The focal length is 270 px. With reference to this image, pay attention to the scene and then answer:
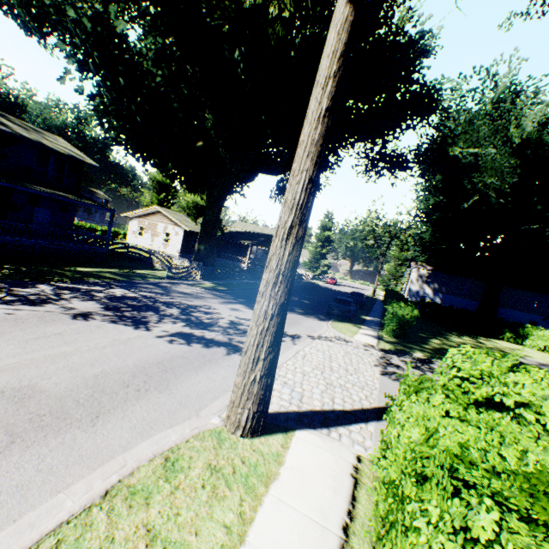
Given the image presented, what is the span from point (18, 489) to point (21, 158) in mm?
26044

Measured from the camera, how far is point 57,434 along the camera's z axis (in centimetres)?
473

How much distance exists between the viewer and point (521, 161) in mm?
24578

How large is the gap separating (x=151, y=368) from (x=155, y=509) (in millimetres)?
4290

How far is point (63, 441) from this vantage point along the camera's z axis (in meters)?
4.62

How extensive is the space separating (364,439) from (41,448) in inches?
251

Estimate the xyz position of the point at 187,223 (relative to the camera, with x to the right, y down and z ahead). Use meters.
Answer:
(-12.23, -7.17, 38.56)

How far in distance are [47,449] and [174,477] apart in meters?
2.10

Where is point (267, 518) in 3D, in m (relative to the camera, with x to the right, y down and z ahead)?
(-0.11, 3.53, 3.97)

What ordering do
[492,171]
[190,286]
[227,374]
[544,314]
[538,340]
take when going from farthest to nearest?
[544,314] > [538,340] > [492,171] > [190,286] > [227,374]

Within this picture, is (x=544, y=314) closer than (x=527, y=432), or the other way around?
(x=527, y=432)

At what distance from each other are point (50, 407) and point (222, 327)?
764 cm

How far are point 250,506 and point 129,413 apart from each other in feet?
10.1

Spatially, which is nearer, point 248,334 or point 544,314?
point 248,334

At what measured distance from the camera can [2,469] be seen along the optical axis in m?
3.92

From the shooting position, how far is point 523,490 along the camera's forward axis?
2762mm

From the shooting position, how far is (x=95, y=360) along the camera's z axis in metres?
7.34

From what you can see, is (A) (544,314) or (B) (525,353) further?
(A) (544,314)

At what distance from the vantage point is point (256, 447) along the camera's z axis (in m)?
5.35

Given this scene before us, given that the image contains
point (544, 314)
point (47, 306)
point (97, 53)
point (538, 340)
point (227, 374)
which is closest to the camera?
point (227, 374)

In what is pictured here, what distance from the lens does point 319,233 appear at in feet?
210

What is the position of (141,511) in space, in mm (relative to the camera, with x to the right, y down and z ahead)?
(-1772, 3171, 3670)

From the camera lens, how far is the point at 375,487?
5082 millimetres
